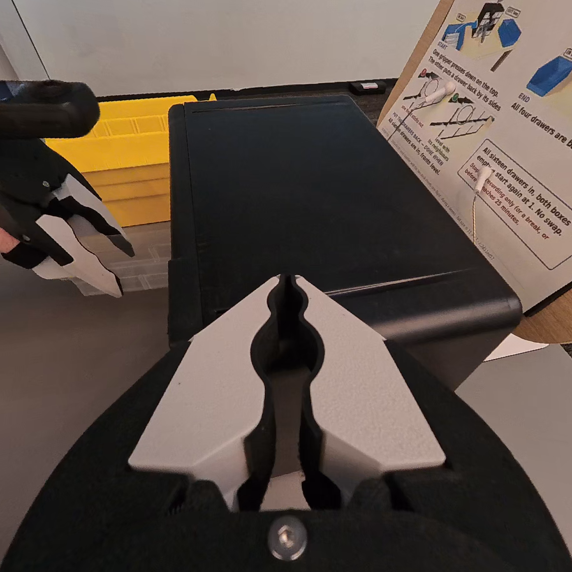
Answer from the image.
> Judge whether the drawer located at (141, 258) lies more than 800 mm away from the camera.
no
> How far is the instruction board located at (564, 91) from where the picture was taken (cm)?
Depth: 23.5 cm.
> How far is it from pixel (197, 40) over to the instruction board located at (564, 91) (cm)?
approx 287.4 cm
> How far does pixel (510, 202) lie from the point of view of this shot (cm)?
25.8 cm.
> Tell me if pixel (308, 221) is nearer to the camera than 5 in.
no
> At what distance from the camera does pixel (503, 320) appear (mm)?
Depth: 151 mm.
